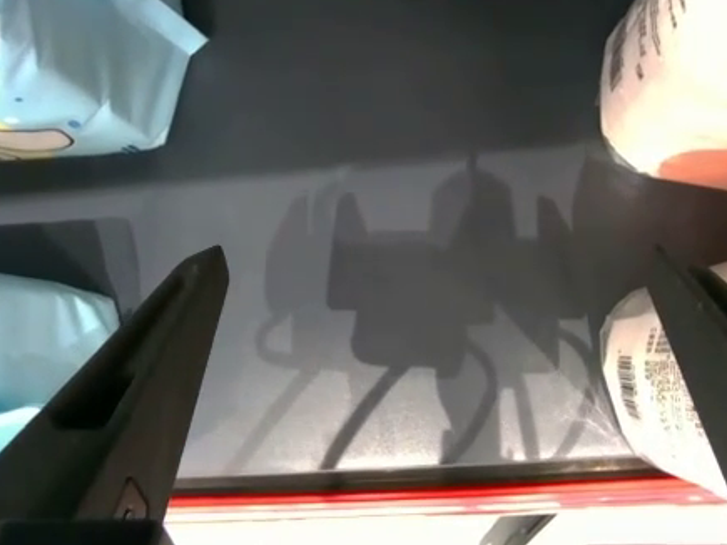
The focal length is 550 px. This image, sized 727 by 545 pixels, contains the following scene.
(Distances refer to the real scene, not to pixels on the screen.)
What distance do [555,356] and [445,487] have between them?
0.232 ft

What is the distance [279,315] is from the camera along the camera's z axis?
0.238 metres

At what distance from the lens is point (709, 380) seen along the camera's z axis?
0.094m

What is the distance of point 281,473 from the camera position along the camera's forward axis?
0.229 metres

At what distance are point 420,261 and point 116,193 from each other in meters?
0.143

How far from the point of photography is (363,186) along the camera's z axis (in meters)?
0.242

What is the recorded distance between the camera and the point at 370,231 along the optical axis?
0.784 feet

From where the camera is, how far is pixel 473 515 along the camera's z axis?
219mm

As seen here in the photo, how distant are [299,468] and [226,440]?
3.4 centimetres

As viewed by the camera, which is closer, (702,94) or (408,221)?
(702,94)

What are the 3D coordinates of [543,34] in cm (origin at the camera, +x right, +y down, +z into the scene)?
(8.1, -10.7, 24.2)

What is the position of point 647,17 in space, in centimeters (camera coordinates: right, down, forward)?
(9.3, -8.3, 17.4)

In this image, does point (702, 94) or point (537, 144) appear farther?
point (537, 144)

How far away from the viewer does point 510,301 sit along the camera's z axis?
8.91 inches

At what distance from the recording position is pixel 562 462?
0.215 meters

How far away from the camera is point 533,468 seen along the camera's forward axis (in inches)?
8.53

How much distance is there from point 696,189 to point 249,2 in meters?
0.218

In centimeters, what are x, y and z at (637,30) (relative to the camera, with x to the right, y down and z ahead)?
(9.5, -8.3, 18.4)

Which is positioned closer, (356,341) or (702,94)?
(702,94)

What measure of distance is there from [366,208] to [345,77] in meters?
0.062

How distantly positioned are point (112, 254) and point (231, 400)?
8.6 centimetres
